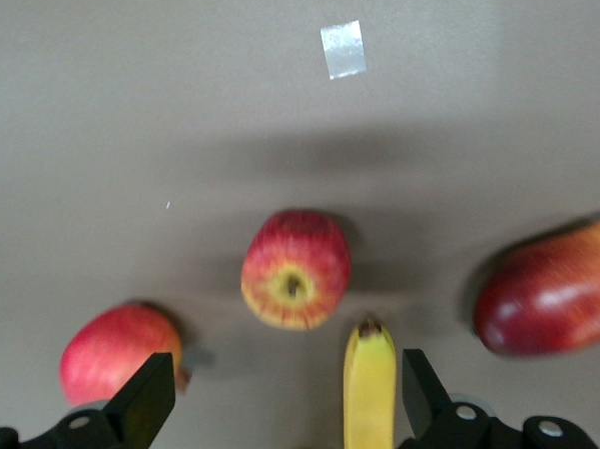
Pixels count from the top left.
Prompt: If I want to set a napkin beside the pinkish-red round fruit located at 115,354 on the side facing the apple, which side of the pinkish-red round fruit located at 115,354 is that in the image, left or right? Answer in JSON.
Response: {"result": "right"}

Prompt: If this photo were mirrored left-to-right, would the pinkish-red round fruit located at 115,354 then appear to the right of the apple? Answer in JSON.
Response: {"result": "yes"}

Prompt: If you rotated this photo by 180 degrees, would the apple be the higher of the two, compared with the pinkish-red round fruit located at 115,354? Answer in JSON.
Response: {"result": "no"}

